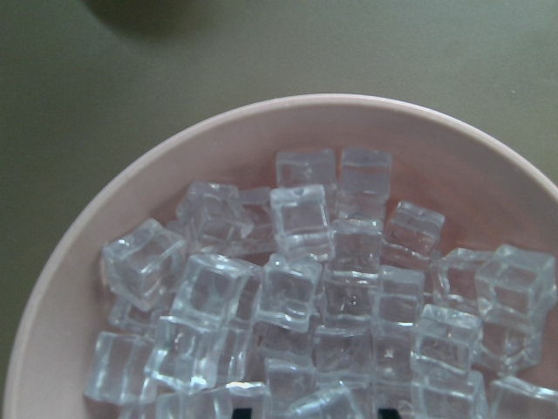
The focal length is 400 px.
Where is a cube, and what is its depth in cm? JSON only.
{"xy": [144, 261], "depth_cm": 14.8}
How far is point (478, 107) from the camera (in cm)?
23.1
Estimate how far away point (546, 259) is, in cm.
15.0
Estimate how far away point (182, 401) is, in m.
0.156
